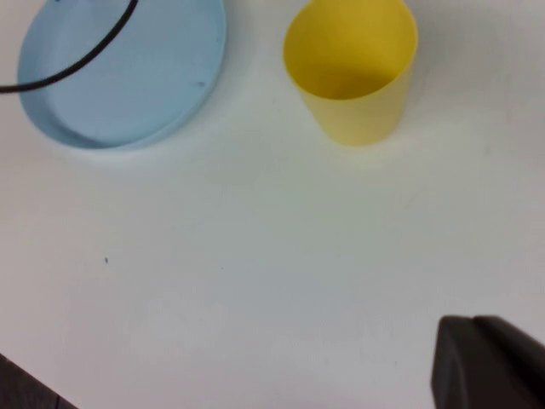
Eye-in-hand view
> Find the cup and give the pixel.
(351, 69)
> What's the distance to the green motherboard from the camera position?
I can't find the green motherboard in this picture.
